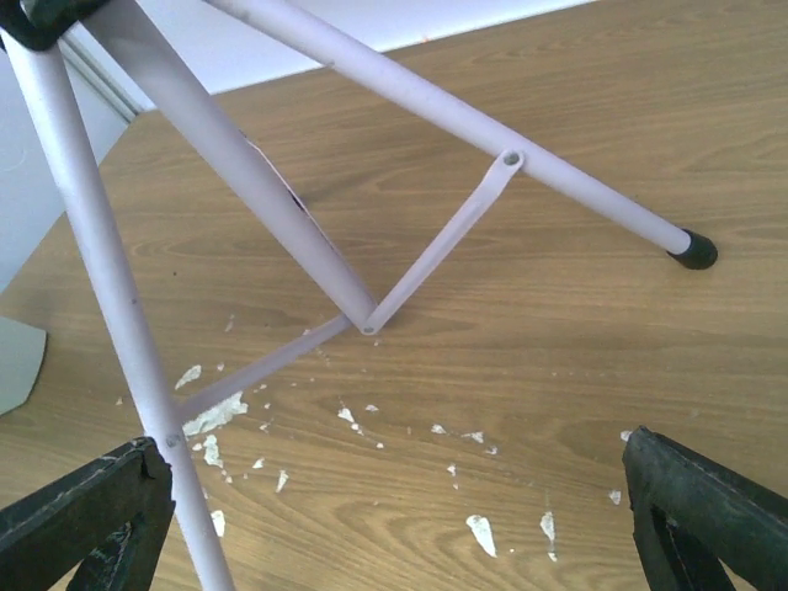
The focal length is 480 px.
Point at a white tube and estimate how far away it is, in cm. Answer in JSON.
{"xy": [291, 25], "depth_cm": 16.3}
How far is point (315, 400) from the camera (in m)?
0.340
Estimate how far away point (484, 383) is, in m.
0.298
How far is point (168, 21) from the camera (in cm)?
65.6
